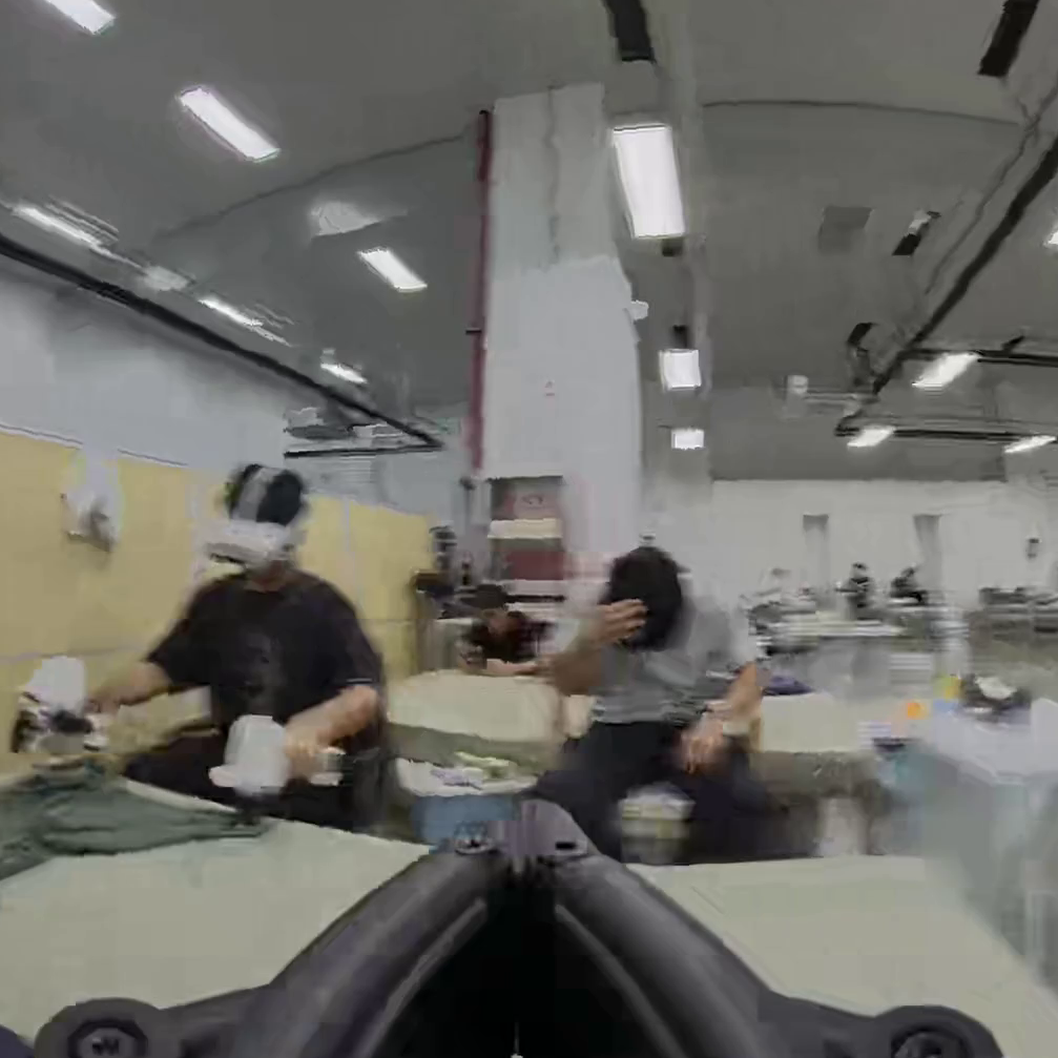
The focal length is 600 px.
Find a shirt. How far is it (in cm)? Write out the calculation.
Pixel: (664, 683)
Opposite edges: (594, 713), (741, 630)
Span in the image = √((741 - 594)² + (713 - 630)²) = 169 px
Physical span ≈ 45.1 cm
Depth = focal length × physical span / span in the image = 600 × 45.1 / 169 = 160.1 cm
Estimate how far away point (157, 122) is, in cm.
422.8
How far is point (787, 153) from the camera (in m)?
4.814
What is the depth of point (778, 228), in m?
6.313
